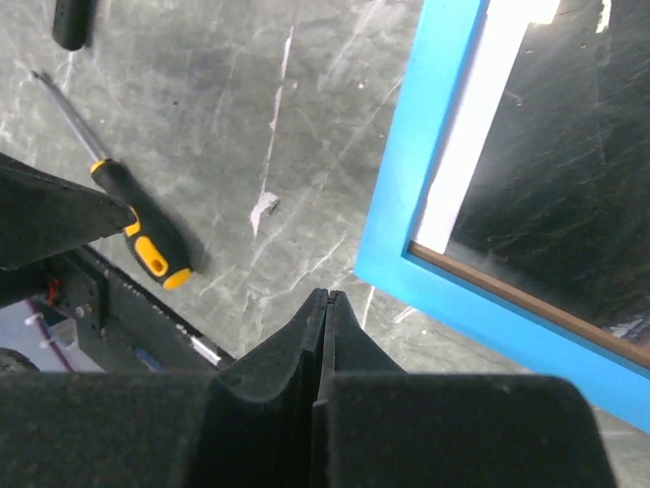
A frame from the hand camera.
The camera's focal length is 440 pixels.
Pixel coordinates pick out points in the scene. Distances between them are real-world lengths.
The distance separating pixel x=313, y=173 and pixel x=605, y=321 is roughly 142 mm.
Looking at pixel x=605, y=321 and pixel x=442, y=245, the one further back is pixel x=442, y=245.
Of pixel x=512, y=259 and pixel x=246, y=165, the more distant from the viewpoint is pixel x=246, y=165.
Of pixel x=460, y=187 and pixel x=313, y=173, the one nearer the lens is pixel x=460, y=187.
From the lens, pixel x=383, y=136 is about 194 mm away.
